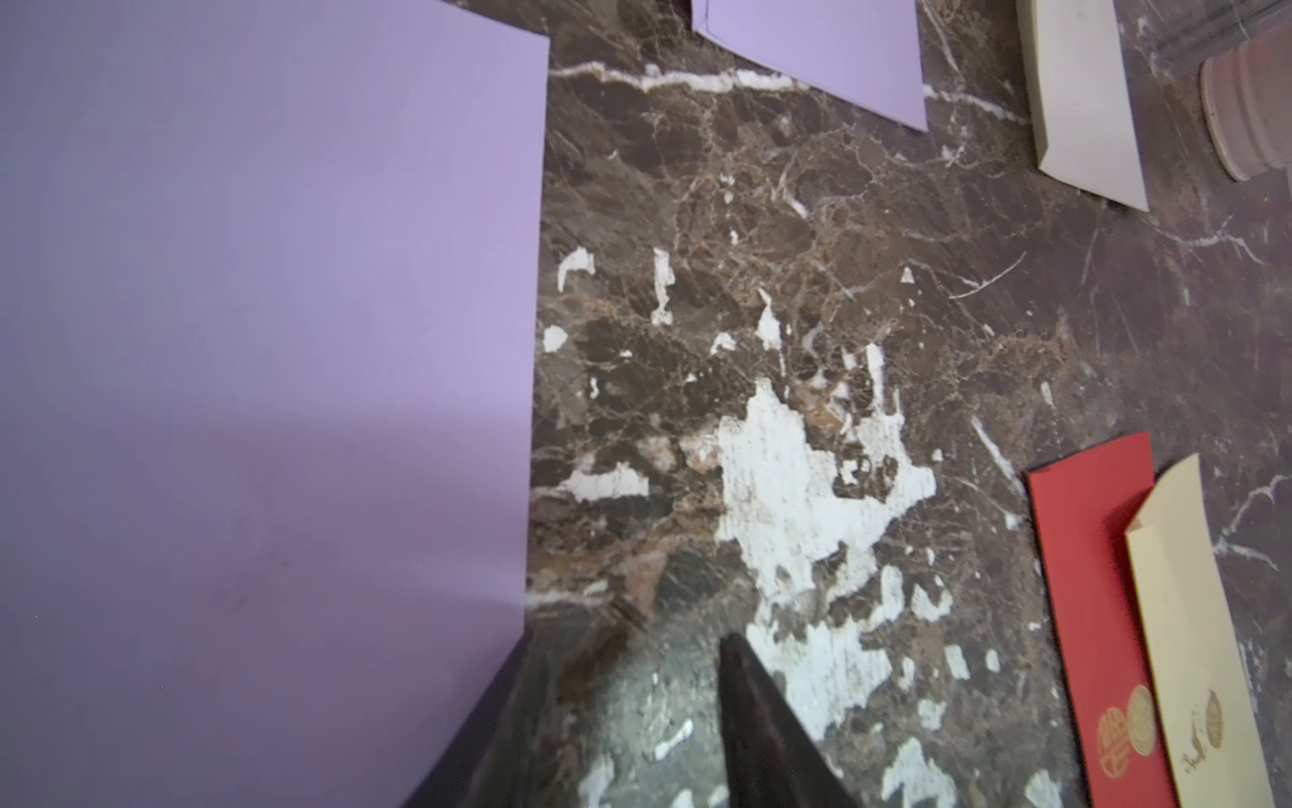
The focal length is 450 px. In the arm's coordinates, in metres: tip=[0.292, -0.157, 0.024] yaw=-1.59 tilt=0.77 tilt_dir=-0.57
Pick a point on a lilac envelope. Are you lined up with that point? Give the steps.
Lilac envelope: at (271, 172)
Where the gripper would land if lowered vertically: (609, 641)
Error right in the picture ≈ -0.072 m
Error up in the picture ≈ 0.091 m
Picture right, in the arm's axes = (cos(yaw), sin(yaw)) = (cos(-1.59), sin(-1.59)) = (-0.019, -1.000)
Picture up, in the arm's axes = (-sin(yaw), cos(yaw)) = (1.000, -0.019)
Move = error right × picture right + error up × picture up = -0.072 × (-0.019, -1.000) + 0.091 × (1.000, -0.019) = (0.092, 0.070) m
Goal = tip + move = (0.292, -0.157) + (0.092, 0.070) = (0.384, -0.087) m
Distance to move = √(0.092² + 0.070²) = 0.116 m
Lined up (within 0.02 m)? 0.116 ≥ 0.02, so no
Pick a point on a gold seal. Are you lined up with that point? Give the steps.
Gold seal: at (1141, 719)
Where the gripper would land if lowered vertically: (609, 641)
Error right in the picture ≈ 0.250 m
Error up in the picture ≈ -0.063 m
Picture right, in the arm's axes = (cos(yaw), sin(yaw)) = (cos(-1.59), sin(-1.59)) = (-0.019, -1.000)
Picture up, in the arm's axes = (-sin(yaw), cos(yaw)) = (1.000, -0.019)
Move = error right × picture right + error up × picture up = 0.250 × (-0.019, -1.000) + (-0.063) × (1.000, -0.019) = (-0.068, -0.249) m
Goal = tip + move = (0.292, -0.157) + (-0.068, -0.249) = (0.224, -0.406) m
Distance to move = √((-0.068)² + (-0.249)²) = 0.258 m
Lined up (within 0.02 m)? 0.258 ≥ 0.02, so no
